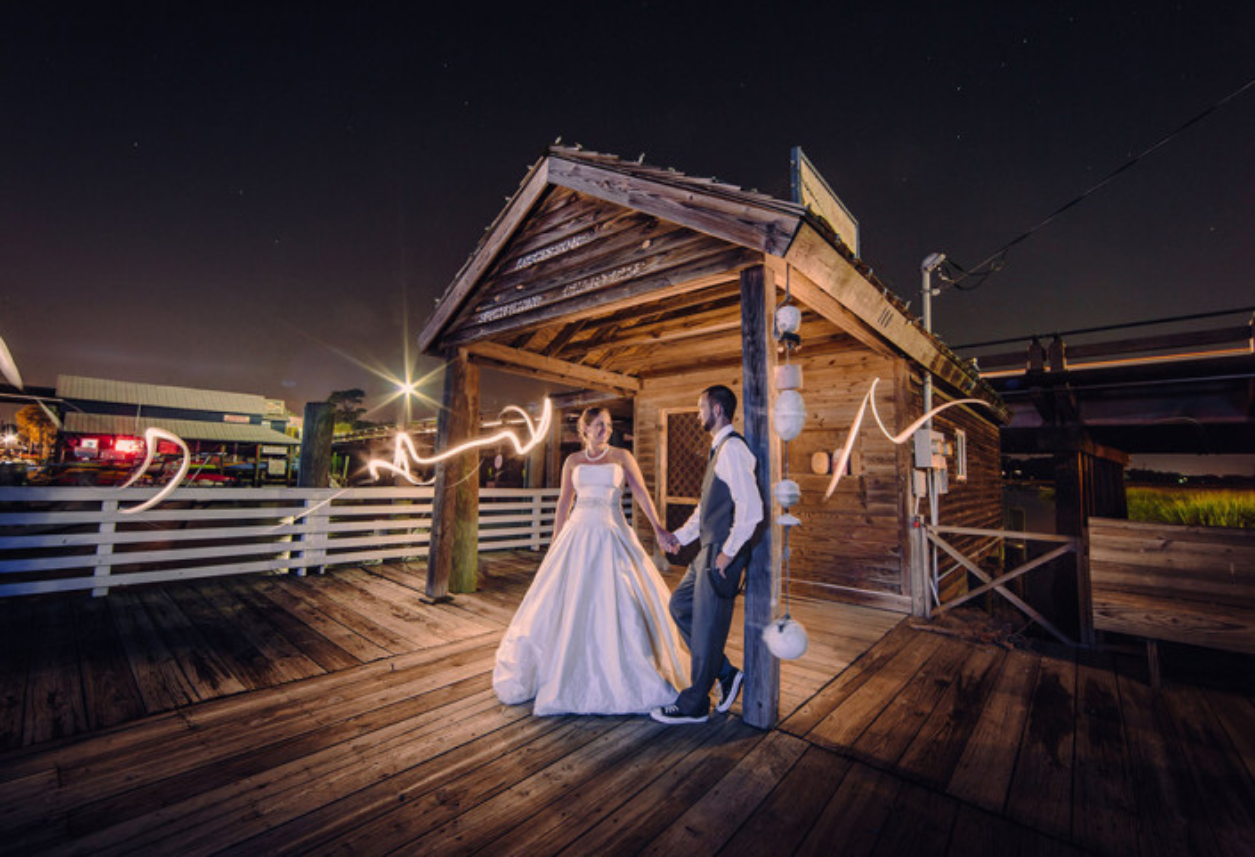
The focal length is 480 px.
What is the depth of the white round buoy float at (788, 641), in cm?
290.2
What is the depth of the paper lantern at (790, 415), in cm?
318.0
